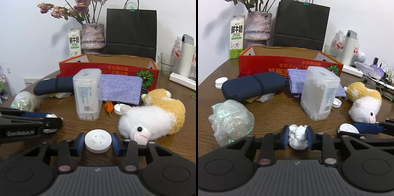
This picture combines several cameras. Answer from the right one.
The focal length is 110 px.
Point (x=240, y=82) appears at a camera distance of 201 mm.
Looking through the camera, point (x=275, y=38) is about 485 mm away.
With point (x=300, y=119) set to zero depth, the red cardboard box located at (x=290, y=66) sits at 110 mm.
When the crumpled white tissue located at (x=298, y=139) and point (x=297, y=41) are compared by camera distance, the farther is point (x=297, y=41).
Point (x=303, y=59) has a depth from the camera of 309 mm.
Of point (x=262, y=70) and point (x=247, y=81), the one farther from the camera is point (x=262, y=70).
